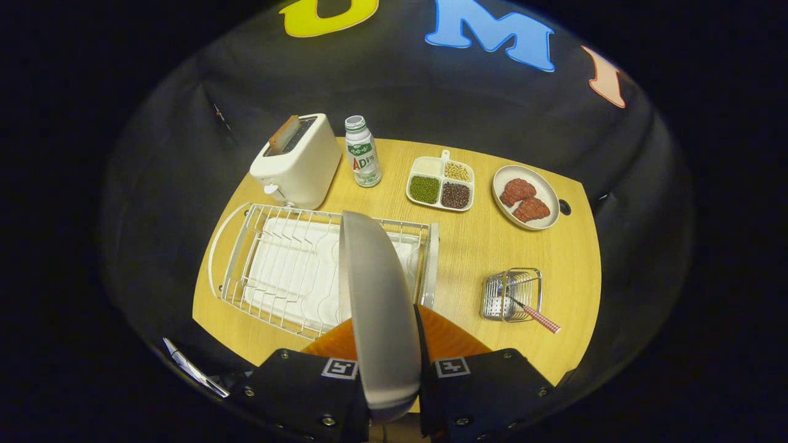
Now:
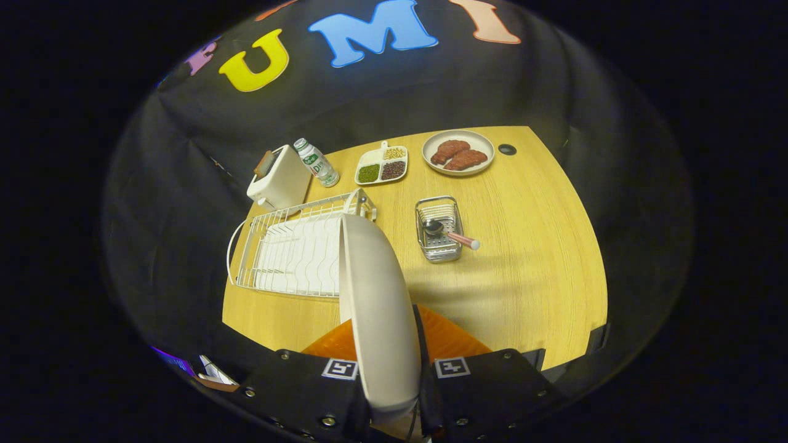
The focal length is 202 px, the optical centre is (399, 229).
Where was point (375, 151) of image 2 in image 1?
[433, 159]
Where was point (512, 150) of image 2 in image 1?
[567, 209]
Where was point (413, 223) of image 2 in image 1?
[472, 274]
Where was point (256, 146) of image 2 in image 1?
[275, 102]
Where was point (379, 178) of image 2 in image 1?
[439, 202]
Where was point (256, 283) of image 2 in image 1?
[243, 295]
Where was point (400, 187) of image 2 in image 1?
[461, 221]
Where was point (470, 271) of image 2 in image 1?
[511, 331]
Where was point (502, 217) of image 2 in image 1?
[547, 283]
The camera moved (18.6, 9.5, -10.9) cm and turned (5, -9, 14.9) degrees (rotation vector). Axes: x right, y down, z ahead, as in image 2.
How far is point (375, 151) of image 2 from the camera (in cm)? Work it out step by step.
In image 1: (433, 159)
Lens distortion: too large to triangulate
Estimated depth ≈ 58.9 cm
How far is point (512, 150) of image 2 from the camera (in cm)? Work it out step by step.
In image 1: (567, 209)
Lens distortion: too large to triangulate
Estimated depth ≈ 45.9 cm
